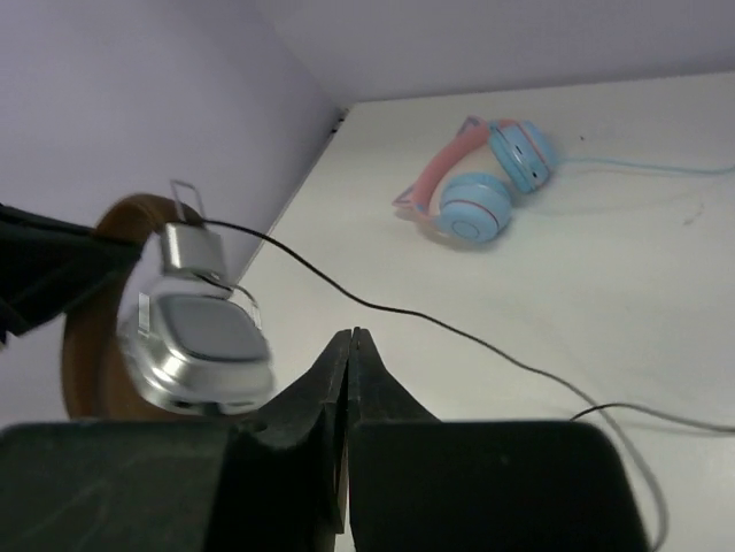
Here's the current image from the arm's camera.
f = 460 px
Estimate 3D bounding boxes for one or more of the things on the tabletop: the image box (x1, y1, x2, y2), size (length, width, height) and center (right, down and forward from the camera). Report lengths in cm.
- pink and blue headphones: [393, 117, 558, 243]; [18.3, 16.0, 7.6]; [12.7, -12.5, 56.4] cm

